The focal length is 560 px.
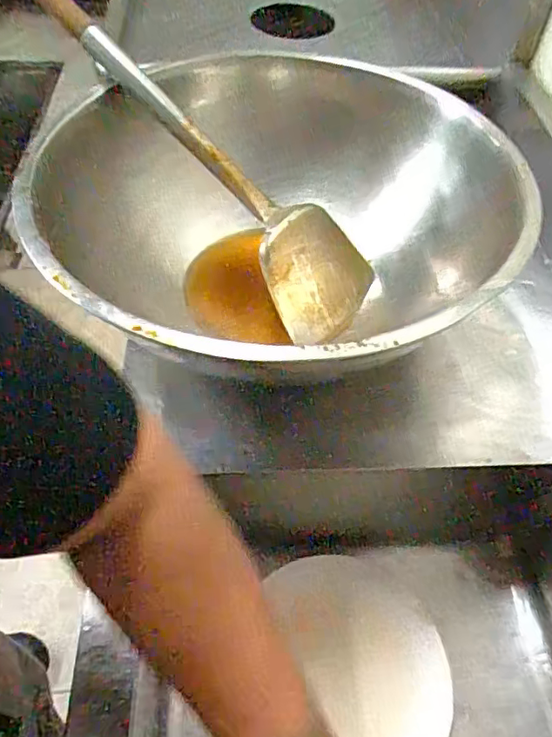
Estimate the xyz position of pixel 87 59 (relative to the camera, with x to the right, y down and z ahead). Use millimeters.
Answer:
(-224, -367, 654)

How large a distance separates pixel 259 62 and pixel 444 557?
2.276 ft

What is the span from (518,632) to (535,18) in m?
0.88

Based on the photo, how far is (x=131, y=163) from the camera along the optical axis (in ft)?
2.42

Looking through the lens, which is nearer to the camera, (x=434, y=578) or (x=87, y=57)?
(x=87, y=57)

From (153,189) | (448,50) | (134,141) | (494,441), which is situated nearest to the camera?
(494,441)

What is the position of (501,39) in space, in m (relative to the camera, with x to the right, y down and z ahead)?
(0.359, -0.522, 0.864)

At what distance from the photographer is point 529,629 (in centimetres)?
70.3

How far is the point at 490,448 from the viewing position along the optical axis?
61.5cm

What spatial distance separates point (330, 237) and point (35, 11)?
16.79 inches

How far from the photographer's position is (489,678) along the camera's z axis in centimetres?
67.6

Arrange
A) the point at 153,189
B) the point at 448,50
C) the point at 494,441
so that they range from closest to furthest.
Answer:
the point at 494,441, the point at 153,189, the point at 448,50

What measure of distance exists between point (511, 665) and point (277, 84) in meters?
0.82

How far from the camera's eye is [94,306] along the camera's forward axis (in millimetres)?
445

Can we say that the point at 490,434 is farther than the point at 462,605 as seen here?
No

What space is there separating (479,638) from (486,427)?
270mm

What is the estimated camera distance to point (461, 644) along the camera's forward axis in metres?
0.69

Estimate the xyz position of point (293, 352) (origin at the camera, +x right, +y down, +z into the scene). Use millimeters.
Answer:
(14, -13, 429)

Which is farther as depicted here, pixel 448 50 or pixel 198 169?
pixel 448 50

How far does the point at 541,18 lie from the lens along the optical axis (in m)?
0.85

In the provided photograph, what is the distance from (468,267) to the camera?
0.65 m

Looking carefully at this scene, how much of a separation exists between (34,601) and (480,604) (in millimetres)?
836

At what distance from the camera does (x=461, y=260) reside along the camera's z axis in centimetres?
65.9
